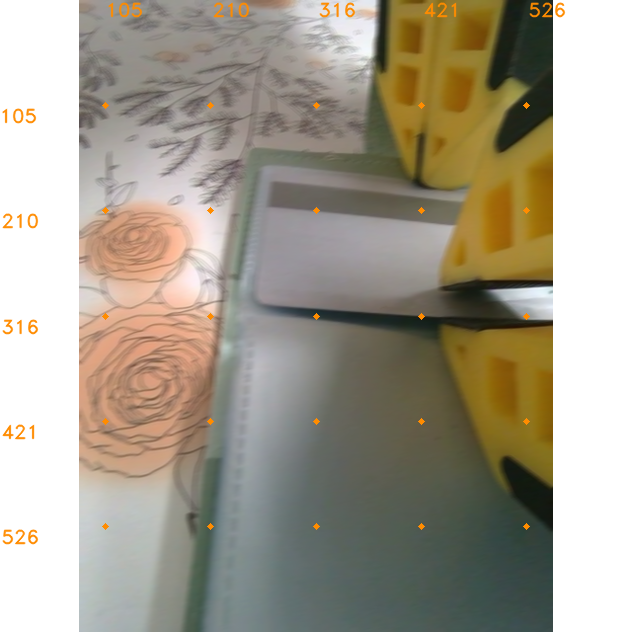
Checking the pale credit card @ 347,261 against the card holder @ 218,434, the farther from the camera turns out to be the pale credit card.
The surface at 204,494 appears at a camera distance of 6.8cm.
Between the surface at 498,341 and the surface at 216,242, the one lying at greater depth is the surface at 216,242.
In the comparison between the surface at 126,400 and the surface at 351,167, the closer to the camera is the surface at 126,400.
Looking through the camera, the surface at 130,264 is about 9.9cm away.
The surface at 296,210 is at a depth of 11.2cm.
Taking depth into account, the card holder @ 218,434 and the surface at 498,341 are 5.4cm apart.
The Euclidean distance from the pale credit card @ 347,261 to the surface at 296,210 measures 2.4cm.
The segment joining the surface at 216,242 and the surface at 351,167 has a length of 5.6cm.
